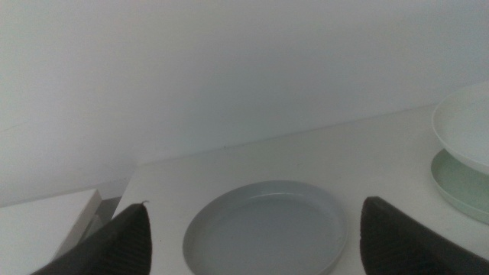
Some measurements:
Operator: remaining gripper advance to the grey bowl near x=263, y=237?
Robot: 23.6cm.
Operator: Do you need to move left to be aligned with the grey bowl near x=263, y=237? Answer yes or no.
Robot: No.
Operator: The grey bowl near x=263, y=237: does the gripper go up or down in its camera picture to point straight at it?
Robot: Down.
